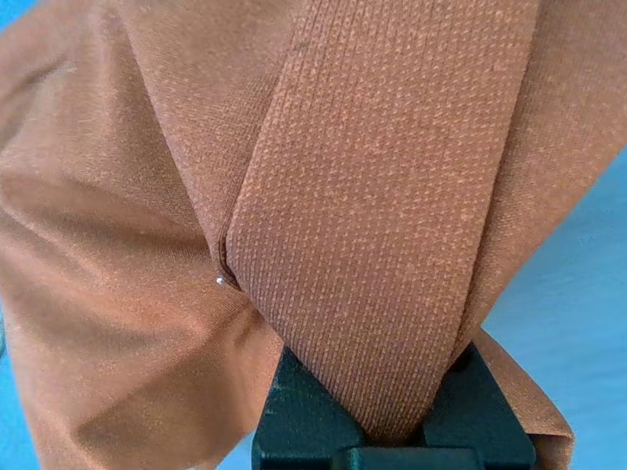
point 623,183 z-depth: 164 mm
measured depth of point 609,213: 168 mm
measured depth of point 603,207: 168 mm
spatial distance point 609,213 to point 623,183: 13 mm
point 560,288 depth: 180 mm
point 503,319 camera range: 191 mm
